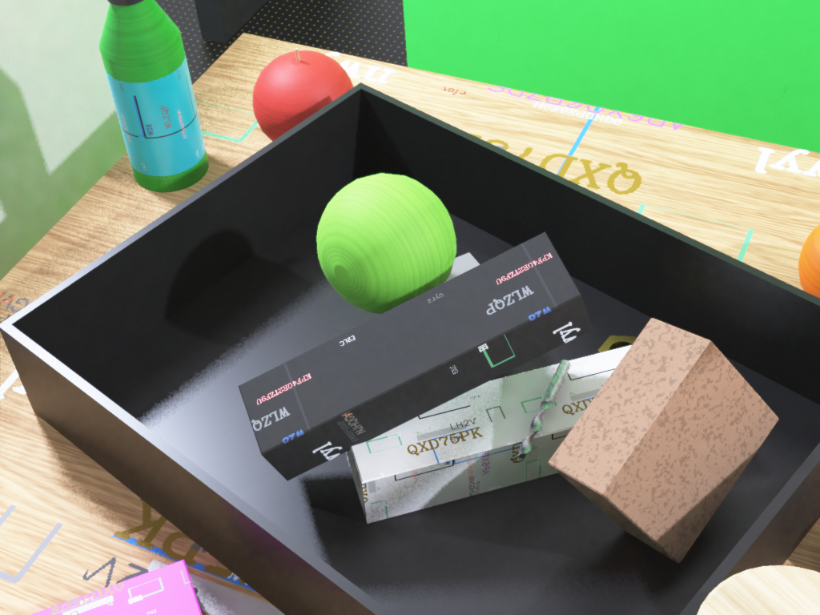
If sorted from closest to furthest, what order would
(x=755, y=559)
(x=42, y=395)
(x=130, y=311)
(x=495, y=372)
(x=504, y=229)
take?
1. (x=755, y=559)
2. (x=495, y=372)
3. (x=42, y=395)
4. (x=130, y=311)
5. (x=504, y=229)

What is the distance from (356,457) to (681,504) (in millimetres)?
170

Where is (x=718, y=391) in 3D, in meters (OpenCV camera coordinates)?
(0.152, 0.041, 0.606)

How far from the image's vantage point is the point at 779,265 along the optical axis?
2.629ft

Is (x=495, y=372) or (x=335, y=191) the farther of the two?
(x=335, y=191)

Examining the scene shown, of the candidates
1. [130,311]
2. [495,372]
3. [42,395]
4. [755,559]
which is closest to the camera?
[755,559]

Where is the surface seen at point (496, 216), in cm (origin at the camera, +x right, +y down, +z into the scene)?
(5.8, -6.1, 81.9)

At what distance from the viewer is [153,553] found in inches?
26.32

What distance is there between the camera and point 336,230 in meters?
0.67

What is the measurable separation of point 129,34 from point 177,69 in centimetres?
4.1

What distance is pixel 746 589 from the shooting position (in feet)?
1.64

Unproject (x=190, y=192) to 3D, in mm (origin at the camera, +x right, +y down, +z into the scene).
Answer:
(-159, -83, 892)

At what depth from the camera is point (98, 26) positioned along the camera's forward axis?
1070 mm

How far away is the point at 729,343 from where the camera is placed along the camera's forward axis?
734 mm

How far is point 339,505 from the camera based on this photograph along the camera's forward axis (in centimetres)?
68.1

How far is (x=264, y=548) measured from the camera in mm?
600

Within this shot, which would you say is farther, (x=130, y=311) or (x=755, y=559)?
(x=130, y=311)

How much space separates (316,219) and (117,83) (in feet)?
0.53

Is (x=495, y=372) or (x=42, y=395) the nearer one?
(x=495, y=372)

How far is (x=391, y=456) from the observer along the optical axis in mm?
655

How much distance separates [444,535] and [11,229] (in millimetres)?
546

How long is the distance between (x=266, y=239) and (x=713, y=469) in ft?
1.17

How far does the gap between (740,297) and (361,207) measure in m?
0.22
